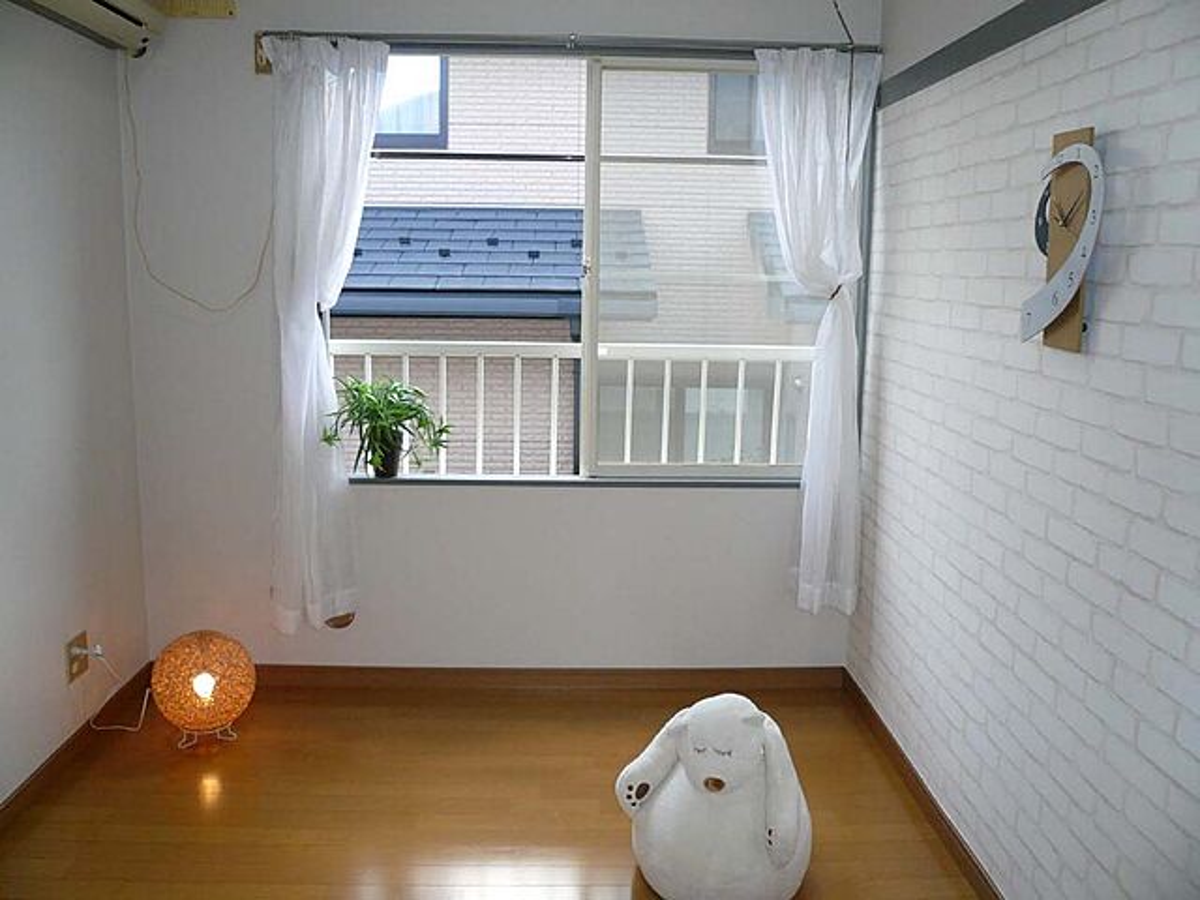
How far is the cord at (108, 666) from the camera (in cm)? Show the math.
Opposite edges: (101, 653), (101, 732)
Physical size ≈ 23.0 cm
Apparent size = 732 - 653 = 79 px
Focal length ≈ 970 px
Depth = focal length · physical size / apparent size = 970 · 23.0 / 79 = 282.4 cm
